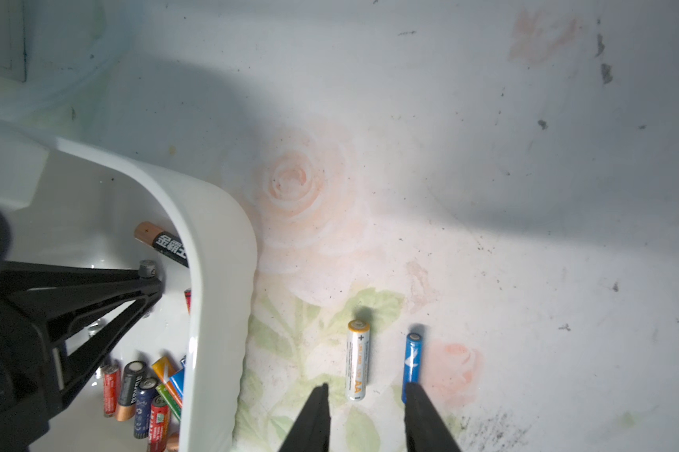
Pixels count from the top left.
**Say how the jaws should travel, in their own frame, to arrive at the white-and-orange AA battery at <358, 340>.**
left 0.1 inches / down 1.5 inches / forward 2.4 inches

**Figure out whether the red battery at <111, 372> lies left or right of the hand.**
left

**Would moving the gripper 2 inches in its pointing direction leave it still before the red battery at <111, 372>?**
yes

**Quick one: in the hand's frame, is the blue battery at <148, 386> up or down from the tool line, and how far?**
down 4.2 inches

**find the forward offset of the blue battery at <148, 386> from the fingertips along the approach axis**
around 3.2 inches

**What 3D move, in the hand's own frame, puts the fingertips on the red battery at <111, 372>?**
left 8.3 inches / down 4.1 inches / forward 3.6 inches

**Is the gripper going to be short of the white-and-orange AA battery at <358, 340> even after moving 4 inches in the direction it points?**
no

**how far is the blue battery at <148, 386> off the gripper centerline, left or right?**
left 6.9 inches

